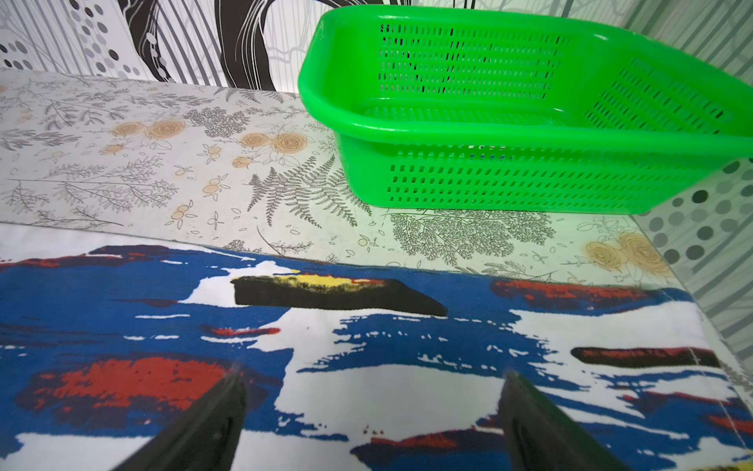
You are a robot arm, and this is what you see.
Looking at this wrist camera image, in which direction, left or right, would the green plastic basket near (479,110) have to be shifted to sit in line with the gripper?
Left.
Imagine sliding the fabric near (372,373) to where the green plastic basket near (479,110) is: how far left/right, up/down and forward/back does it go, by the camera's axes?
Right: 0.150 m, up: 0.242 m and forward: 0.206 m.
